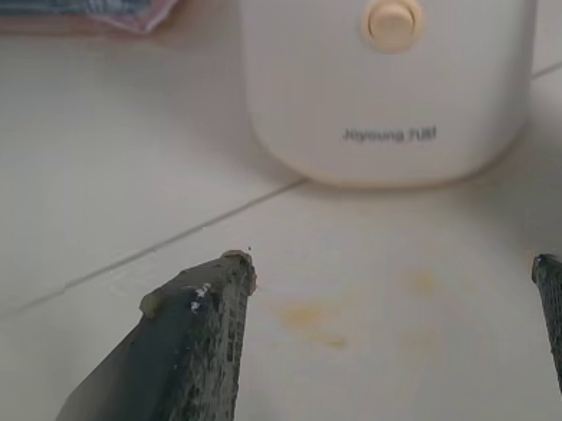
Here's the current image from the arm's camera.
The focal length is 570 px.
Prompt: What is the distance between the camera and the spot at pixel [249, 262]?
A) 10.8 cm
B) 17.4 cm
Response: A

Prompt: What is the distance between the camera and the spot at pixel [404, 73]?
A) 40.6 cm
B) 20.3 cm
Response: B

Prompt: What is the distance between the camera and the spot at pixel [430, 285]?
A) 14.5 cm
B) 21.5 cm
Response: B

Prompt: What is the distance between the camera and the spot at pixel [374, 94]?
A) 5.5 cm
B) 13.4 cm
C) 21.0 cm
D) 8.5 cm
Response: C

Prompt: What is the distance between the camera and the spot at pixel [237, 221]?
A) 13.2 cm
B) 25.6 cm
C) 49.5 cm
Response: B

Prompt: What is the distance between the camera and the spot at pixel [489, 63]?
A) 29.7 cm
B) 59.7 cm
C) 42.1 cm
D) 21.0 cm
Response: D

